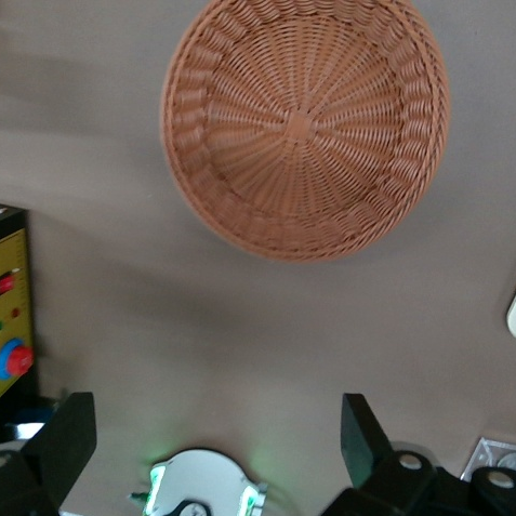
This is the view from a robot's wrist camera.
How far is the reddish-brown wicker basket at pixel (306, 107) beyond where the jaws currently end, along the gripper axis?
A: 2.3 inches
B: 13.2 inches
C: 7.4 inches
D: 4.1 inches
B
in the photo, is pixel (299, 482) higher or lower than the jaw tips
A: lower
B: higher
A
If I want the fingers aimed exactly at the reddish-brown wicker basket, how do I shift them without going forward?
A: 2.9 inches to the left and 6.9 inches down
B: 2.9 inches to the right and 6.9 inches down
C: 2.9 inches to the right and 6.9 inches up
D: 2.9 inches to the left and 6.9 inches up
C
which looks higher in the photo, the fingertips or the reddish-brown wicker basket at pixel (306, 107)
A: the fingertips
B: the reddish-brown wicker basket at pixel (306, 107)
B
